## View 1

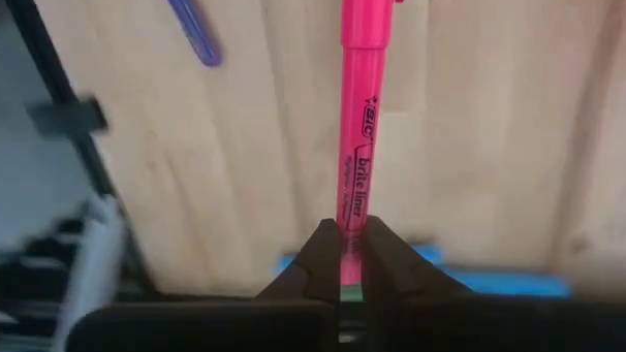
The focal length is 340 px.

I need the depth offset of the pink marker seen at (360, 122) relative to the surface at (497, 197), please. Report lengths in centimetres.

-13.8 cm

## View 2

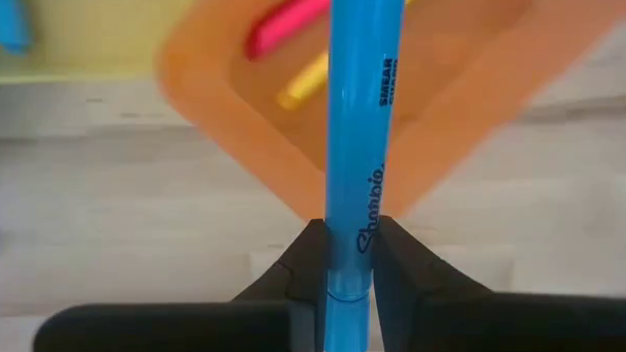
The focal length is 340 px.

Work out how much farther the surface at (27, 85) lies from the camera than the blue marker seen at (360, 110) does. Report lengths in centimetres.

12.4 cm

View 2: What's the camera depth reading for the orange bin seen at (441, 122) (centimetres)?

21.1 cm

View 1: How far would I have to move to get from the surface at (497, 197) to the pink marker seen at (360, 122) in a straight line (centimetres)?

18.0 cm

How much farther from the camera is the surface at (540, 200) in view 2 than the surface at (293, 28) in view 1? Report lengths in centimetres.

3.0 cm

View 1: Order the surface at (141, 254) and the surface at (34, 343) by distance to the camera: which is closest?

the surface at (141, 254)

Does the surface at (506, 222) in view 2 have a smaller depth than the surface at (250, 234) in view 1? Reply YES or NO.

YES

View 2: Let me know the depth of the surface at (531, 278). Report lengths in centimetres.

24.5 cm

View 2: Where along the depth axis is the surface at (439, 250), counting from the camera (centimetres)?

23.9 cm

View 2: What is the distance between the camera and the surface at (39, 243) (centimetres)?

24.3 cm

